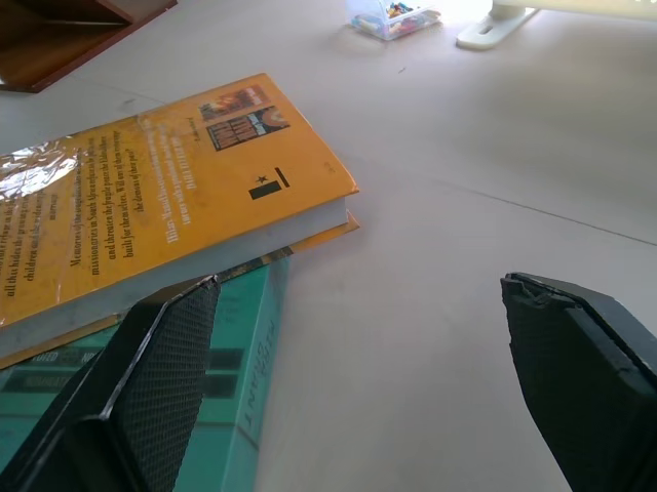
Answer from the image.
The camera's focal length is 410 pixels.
Checking point (268, 185) against point (107, 352), the farther from the camera turns out to be point (268, 185).
The distance of point (293, 167) from point (268, 185) is about 1.7 centimetres.
Comparing point (293, 167) and point (163, 339), the smaller distance from the camera belongs to point (163, 339).
From where the picture was taken, point (70, 79) is about 47.3 centimetres away.
Between point (101, 137) and point (136, 361), the one lying at greater depth is point (101, 137).
Straight-line distance, point (163, 339) to point (107, 352): 0.9 centimetres.
A string stretched from point (70, 79) to point (101, 137) would measure 30.2 centimetres.
